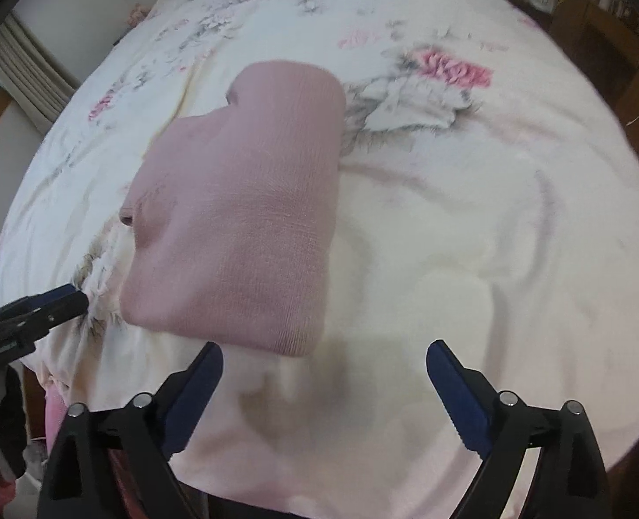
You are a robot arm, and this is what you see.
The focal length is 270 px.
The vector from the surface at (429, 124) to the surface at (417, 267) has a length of 18.2 cm.
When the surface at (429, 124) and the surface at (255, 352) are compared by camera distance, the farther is the surface at (429, 124).
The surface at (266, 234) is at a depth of 19.1 cm.
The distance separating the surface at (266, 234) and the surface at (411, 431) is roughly 20.2 cm.
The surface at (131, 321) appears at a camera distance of 20.7 cm.
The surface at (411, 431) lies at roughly 18.7 cm from the camera.
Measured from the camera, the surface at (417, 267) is 22.9 cm away.
